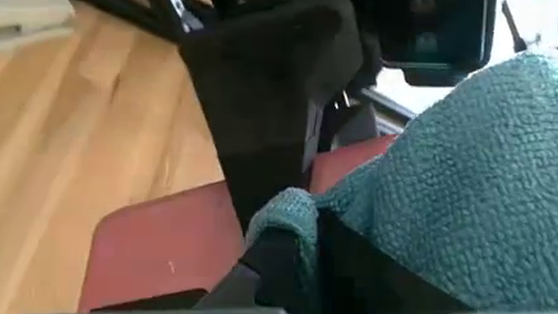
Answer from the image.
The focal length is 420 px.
Prompt: How far back from the lens is the point at column 295, row 36 (cm)? Round it.
Response: 11cm.

Prompt: Tell me how far it is between the point at column 72, row 300 and the point at column 90, row 12. (Unit: cm) Round it.
Response: 29cm.

Prompt: Which object lies further away from the lens, the point at column 503, row 271 or the point at column 72, row 300?
Response: The point at column 72, row 300.

Prompt: From the camera, how far is the point at column 540, row 171 (cm)? Round it.
Response: 9cm.

Prompt: Give me the range from the camera to the point at column 90, row 12. (Unit: cm) Round it.
Response: 43cm.

Prompt: Which has the larger distance to the camera, the point at column 121, row 8 or the point at column 400, row 190?
Response: The point at column 121, row 8.

